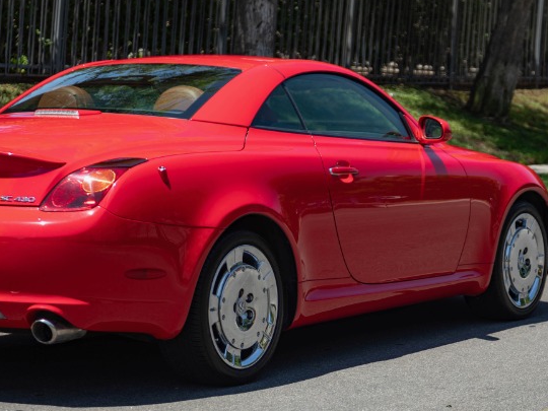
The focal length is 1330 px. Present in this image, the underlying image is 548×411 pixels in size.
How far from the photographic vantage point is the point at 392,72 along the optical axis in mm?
19776

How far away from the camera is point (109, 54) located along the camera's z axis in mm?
15315

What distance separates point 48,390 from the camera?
5.69 m

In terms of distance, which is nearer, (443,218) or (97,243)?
(97,243)

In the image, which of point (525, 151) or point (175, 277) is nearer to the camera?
point (175, 277)

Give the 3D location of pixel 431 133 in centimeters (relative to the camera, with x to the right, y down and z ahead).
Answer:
(86, -39, 724)

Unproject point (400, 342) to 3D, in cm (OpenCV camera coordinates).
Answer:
(67, 73, 707)

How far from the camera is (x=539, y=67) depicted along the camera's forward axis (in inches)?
904

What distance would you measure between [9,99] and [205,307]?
8.80 m

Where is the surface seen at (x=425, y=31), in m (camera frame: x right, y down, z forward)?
(2.31, -2.65, 20.25)

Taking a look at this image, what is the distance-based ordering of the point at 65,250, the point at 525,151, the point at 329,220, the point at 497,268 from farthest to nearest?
the point at 525,151 > the point at 497,268 > the point at 329,220 > the point at 65,250

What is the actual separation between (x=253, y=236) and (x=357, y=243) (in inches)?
30.3

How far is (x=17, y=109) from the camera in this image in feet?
21.7

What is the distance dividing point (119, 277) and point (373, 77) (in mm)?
14448

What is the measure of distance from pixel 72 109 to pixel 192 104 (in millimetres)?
625

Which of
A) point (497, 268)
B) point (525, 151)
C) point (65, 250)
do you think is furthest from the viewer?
point (525, 151)

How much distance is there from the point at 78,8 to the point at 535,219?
828 centimetres

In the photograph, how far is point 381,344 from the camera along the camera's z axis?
22.9ft

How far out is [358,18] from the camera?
62.4 ft

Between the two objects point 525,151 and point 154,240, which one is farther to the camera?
point 525,151

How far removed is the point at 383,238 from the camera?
6.58 meters

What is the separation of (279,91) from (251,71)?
168 mm

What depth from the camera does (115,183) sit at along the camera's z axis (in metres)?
5.24
